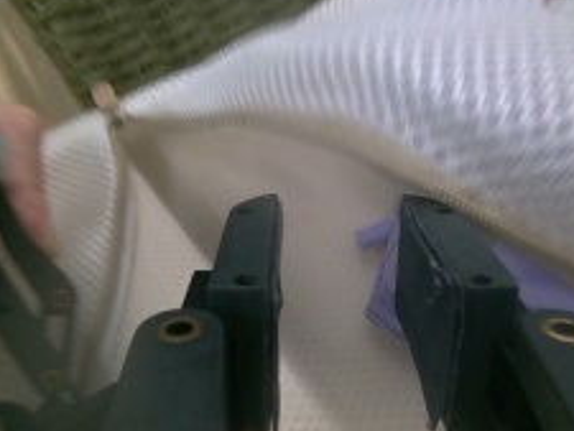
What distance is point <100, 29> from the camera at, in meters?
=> It's about 0.269 m away.
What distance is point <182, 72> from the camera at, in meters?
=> It's about 0.300 m away.
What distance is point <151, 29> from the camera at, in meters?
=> It's about 0.281 m away.
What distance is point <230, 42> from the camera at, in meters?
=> It's about 0.304 m away.
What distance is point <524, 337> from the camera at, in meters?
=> It's about 0.069 m away.
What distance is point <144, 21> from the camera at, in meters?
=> It's about 0.277 m away.
